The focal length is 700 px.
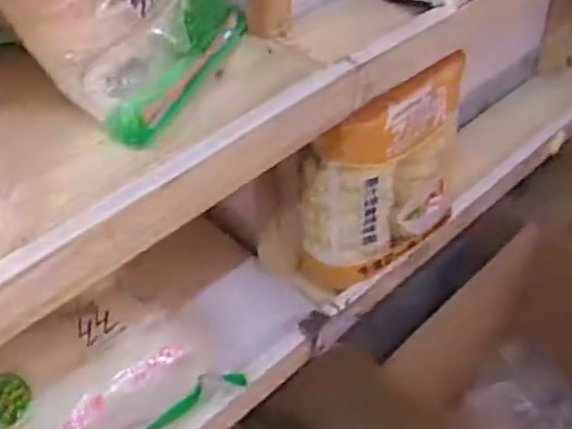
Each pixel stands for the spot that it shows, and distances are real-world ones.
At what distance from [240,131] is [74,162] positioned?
0.353ft

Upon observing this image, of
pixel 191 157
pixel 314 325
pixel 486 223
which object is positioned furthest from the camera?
pixel 486 223

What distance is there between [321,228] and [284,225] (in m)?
0.041

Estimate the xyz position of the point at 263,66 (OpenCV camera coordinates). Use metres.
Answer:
(-0.019, -0.108, 0.507)

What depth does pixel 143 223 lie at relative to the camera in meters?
0.405

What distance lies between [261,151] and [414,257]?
13.14 inches

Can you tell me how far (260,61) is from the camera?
516 mm

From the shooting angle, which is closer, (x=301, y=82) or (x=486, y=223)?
(x=301, y=82)

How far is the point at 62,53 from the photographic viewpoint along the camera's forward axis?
0.436m

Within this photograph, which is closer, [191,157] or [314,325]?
[191,157]

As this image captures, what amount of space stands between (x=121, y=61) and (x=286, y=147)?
127mm

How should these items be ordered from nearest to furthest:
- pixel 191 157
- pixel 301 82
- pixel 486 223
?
pixel 191 157, pixel 301 82, pixel 486 223

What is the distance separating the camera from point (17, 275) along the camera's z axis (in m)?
0.357

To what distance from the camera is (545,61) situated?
97.3 centimetres

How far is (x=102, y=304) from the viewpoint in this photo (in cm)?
60.2

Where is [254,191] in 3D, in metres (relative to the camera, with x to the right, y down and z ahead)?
(-0.034, -0.023, 0.678)

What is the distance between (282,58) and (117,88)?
0.412ft

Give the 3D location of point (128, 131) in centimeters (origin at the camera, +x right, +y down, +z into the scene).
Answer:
(-10.5, -5.4, 44.8)

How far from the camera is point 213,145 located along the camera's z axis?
43.2cm

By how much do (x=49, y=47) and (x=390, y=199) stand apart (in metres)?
0.372

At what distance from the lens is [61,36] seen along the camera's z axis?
43.0 centimetres

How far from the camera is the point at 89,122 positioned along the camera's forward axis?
466mm
